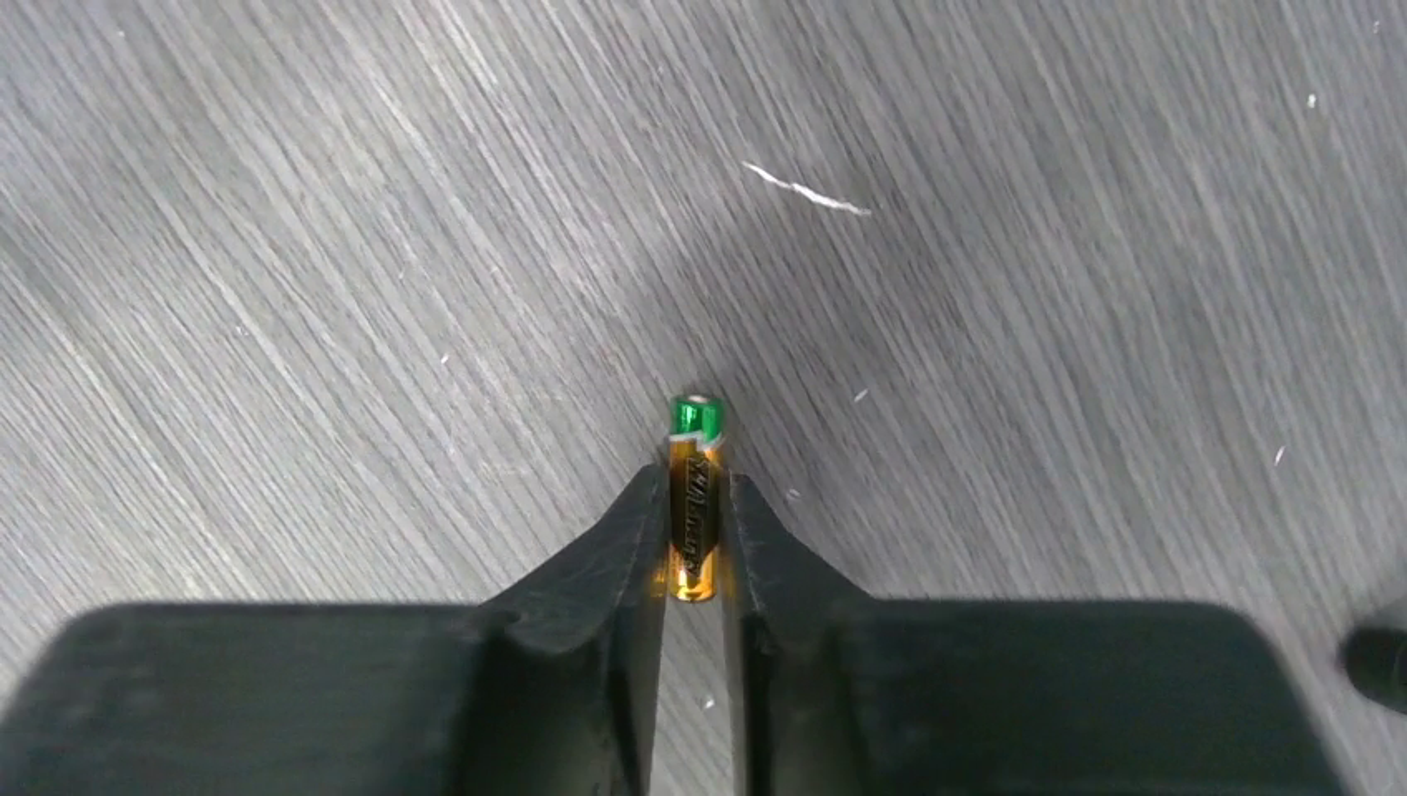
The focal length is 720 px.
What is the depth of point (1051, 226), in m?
0.14
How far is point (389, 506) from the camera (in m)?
0.15
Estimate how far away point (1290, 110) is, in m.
0.13
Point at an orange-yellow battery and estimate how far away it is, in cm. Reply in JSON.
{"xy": [696, 430], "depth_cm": 14.5}
